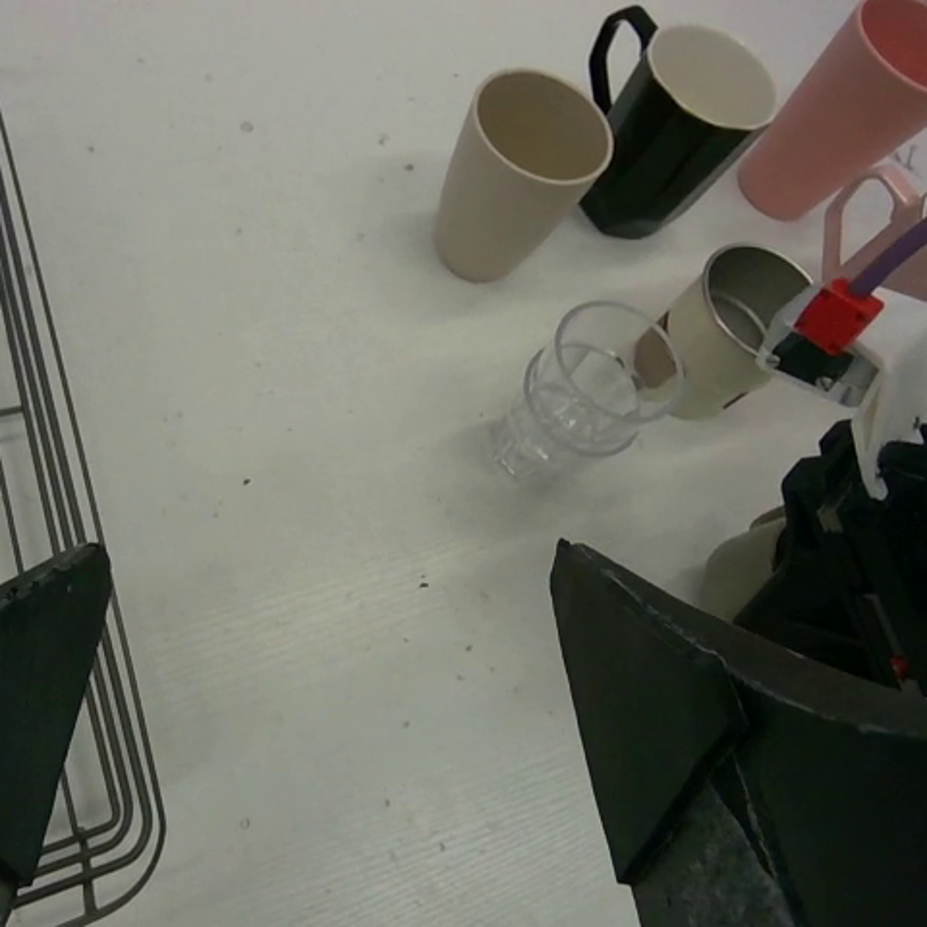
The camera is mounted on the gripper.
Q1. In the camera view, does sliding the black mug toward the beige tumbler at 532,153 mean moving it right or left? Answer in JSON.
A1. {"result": "left"}

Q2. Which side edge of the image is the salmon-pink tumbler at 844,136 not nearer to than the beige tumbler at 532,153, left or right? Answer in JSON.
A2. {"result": "left"}

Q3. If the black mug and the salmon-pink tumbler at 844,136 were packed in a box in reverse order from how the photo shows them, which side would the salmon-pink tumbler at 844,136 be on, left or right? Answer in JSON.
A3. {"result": "left"}

